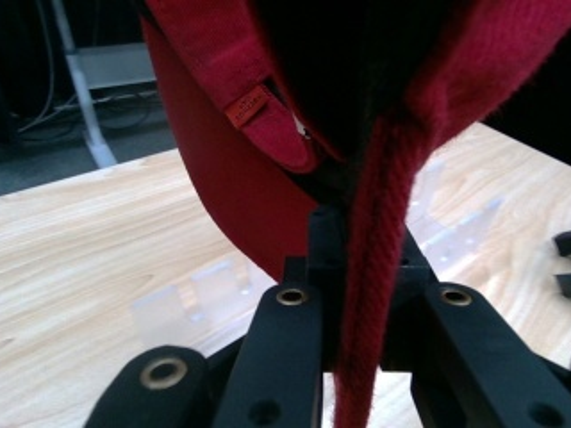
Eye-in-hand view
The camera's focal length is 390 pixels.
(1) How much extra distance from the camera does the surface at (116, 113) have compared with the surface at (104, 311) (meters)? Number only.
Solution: 1.61
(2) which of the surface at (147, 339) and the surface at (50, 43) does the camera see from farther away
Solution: surface at (50, 43)
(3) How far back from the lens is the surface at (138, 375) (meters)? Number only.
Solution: 0.06
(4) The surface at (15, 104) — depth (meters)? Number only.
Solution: 1.59
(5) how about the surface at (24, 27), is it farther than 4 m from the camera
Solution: no
